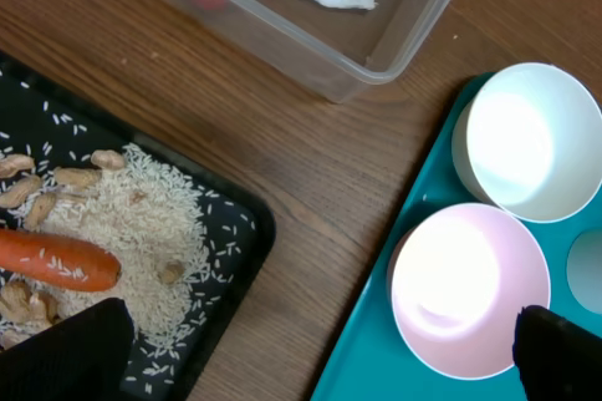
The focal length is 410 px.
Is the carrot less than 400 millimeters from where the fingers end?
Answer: yes
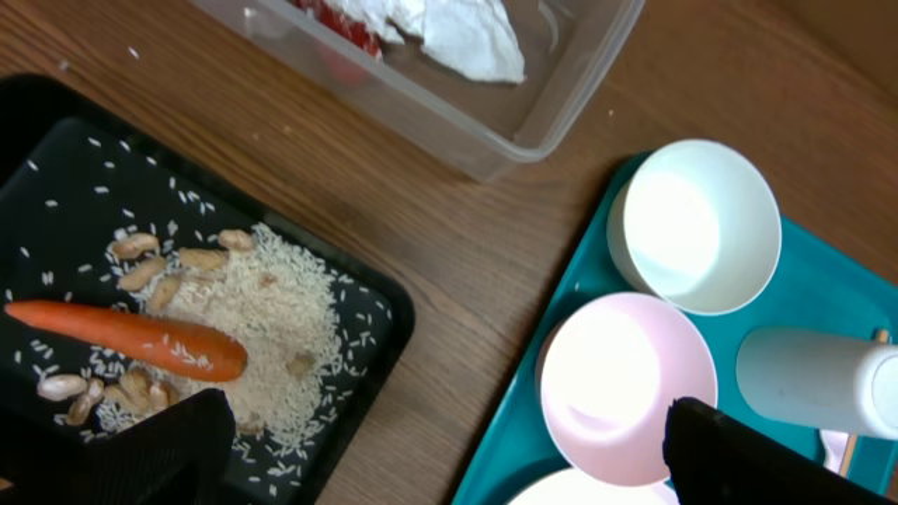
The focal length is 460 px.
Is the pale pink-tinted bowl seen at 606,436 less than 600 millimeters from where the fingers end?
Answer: yes
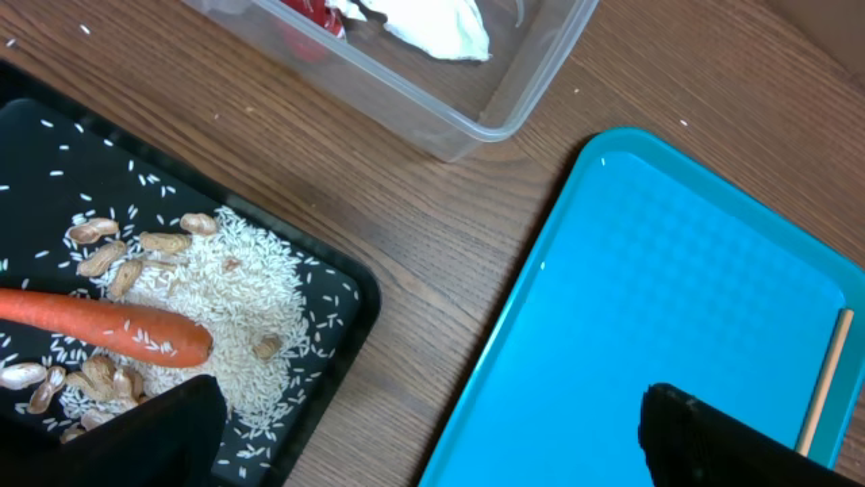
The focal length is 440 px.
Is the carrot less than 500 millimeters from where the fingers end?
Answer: yes
